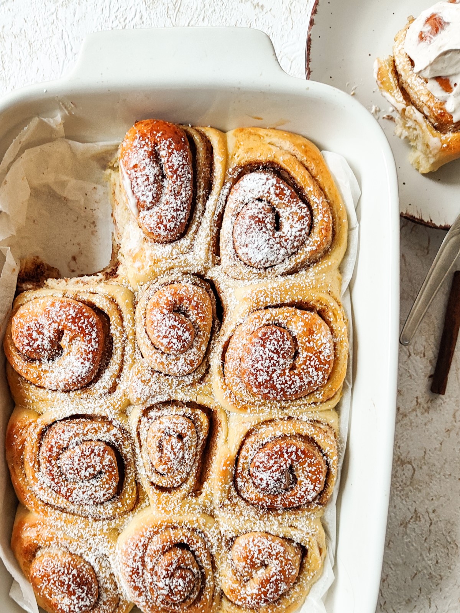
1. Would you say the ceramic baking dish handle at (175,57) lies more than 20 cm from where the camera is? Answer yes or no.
yes
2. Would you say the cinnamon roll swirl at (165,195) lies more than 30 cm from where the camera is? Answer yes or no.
yes
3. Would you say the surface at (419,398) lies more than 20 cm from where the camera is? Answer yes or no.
yes
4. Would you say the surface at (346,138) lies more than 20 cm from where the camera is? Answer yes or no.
yes
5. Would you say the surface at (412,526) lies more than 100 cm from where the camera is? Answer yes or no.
no
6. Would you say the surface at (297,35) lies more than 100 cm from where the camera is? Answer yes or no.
no
